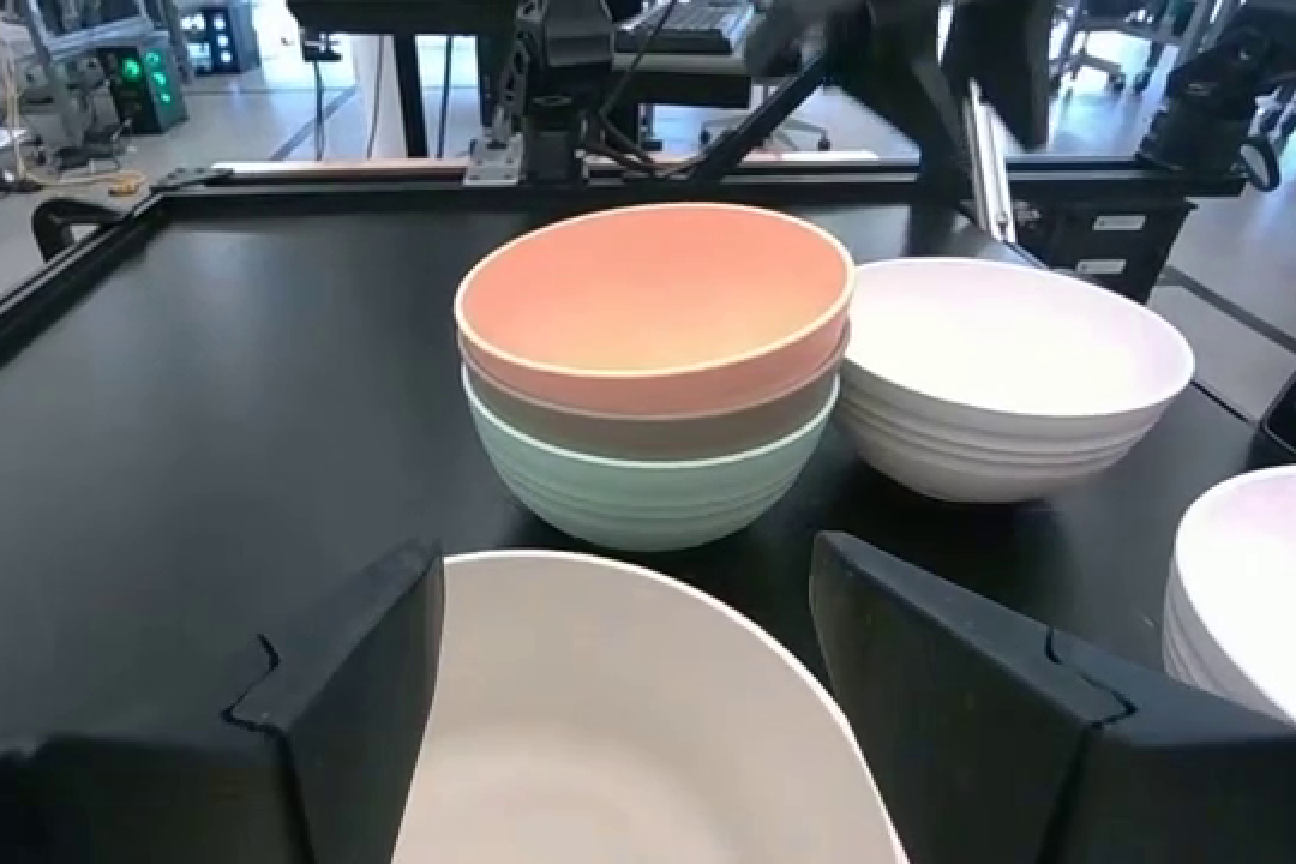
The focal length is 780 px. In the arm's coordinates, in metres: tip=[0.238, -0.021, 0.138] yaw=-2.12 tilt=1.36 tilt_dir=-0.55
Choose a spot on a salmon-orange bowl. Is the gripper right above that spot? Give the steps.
Salmon-orange bowl: pixel (658, 310)
Spot straight below the gripper: below the picture
Offset right in the picture ≈ 0.033 m
Offset up in the picture ≈ 0.257 m
Picture right, in the arm's axes = (cos(yaw), sin(yaw)) = (cos(-2.12), sin(-2.12)) = (-0.522, -0.853)
Picture up, in the arm's axes = (-sin(yaw), cos(yaw)) = (0.853, -0.522)
Move = offset right × picture right + offset up × picture up = 0.033 × (-0.522, -0.853) + 0.257 × (0.853, -0.522) = (0.202, -0.162) m
Target = tip + move = (0.238, -0.021) + (0.202, -0.162) = (0.440, -0.183) m
Distance to move = √(0.202² + (-0.162)²) = 0.259 m
Lined up (within 0.02 m)? 0.259 ≥ 0.02, so no
